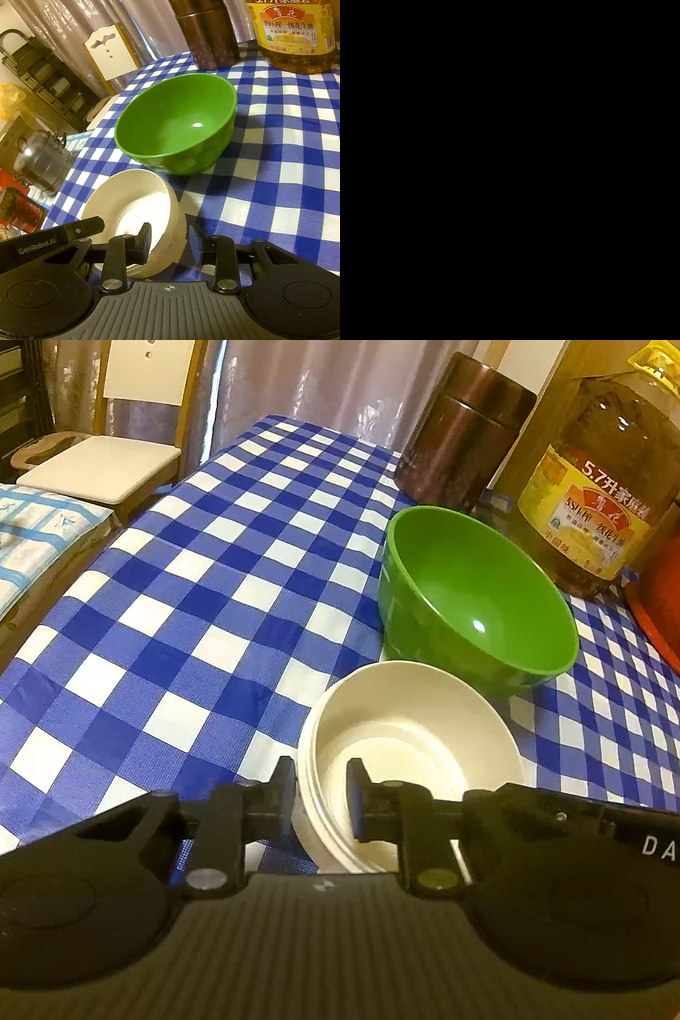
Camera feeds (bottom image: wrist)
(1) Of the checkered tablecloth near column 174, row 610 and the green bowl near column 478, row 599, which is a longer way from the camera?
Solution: green bowl
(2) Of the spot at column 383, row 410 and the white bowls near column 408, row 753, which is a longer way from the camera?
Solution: spot at column 383, row 410
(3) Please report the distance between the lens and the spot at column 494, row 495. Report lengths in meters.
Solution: 0.520
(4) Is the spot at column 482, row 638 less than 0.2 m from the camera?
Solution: Nope.
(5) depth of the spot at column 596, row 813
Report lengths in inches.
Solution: 4.1
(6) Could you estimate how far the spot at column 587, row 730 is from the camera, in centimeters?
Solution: 29.2
